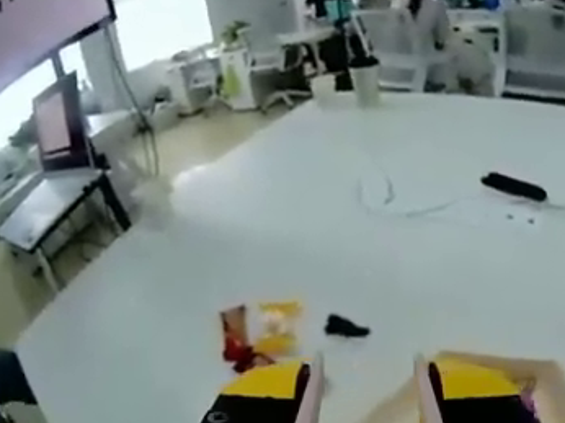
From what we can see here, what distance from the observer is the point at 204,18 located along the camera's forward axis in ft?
17.05

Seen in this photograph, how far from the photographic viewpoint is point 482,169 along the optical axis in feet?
1.85

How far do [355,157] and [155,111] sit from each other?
13.780 ft

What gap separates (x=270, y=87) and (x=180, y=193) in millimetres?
3432

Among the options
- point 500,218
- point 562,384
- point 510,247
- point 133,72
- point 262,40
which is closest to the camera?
point 562,384

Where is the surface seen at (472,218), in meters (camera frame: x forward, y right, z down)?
(0.465, 0.284, 0.011)

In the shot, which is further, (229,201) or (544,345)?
(229,201)

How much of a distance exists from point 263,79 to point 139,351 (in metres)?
3.77

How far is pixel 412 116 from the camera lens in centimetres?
83.2

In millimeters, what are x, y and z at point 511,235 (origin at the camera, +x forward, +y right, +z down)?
(412, 321, 37)

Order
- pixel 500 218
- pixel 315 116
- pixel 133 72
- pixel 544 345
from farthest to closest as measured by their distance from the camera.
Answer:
pixel 133 72 > pixel 315 116 > pixel 500 218 > pixel 544 345

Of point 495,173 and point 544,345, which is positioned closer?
point 544,345

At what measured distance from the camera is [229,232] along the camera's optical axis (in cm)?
58.2

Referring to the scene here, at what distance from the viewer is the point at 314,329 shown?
383mm

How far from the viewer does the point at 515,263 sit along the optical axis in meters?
0.37

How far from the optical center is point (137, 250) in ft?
1.98

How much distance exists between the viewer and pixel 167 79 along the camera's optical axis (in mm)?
4218

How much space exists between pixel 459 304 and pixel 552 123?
0.67 m

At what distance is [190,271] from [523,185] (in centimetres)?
55.3

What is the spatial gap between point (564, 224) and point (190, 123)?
4.10m

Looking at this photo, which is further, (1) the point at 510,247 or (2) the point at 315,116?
(2) the point at 315,116

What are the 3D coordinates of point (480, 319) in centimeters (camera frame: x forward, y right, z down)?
(32.5, 21.4, 12.4)

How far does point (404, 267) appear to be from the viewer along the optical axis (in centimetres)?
42.4
